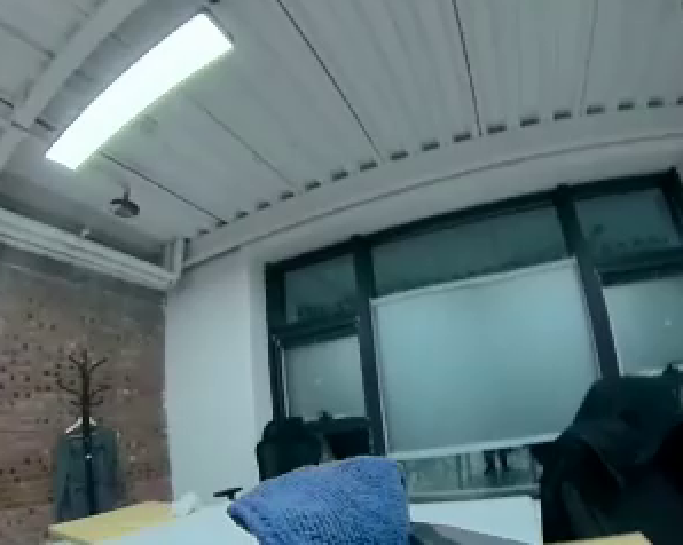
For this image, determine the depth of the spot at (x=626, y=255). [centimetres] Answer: About 206.7 centimetres.
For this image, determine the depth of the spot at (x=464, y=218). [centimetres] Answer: About 278.7 centimetres.
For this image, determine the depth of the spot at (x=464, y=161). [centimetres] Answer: About 244.7 centimetres.
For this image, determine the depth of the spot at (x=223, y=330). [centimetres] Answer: About 305.0 centimetres.
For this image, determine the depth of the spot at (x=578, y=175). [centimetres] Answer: About 231.2 centimetres.
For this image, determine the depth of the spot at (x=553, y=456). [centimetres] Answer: About 70.5 centimetres.
